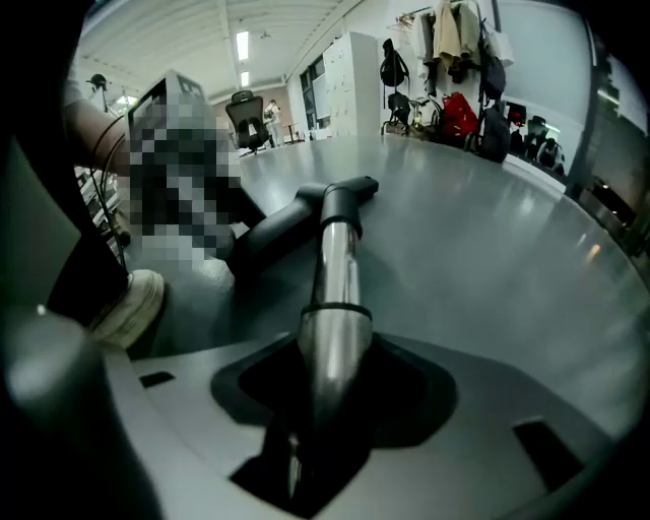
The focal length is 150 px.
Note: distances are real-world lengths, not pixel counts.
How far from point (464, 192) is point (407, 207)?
22.6 centimetres

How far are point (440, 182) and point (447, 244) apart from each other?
0.290 m

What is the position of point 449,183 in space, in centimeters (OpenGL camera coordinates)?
(33.4, 20.7, -34.3)

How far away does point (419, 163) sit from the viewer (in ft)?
1.620

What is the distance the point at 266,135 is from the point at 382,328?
273.5 centimetres

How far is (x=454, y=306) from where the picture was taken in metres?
0.121

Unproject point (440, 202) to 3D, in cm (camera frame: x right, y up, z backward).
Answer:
(22.2, 11.0, -26.2)

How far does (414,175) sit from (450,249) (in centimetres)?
32.4

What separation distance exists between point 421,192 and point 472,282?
9.48 inches

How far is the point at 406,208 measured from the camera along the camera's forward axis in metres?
0.248

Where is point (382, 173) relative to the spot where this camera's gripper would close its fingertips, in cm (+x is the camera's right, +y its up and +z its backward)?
(15.6, 29.5, -29.1)

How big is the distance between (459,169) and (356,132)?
2.098 m

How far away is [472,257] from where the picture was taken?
159 mm

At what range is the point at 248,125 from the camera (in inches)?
62.62

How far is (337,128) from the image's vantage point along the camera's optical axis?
2.239 metres

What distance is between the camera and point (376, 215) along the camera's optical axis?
0.779ft

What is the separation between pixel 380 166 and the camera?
0.457 metres

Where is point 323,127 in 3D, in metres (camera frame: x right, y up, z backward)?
(-0.225, 4.112, -4.009)

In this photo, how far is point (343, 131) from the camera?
7.055 feet
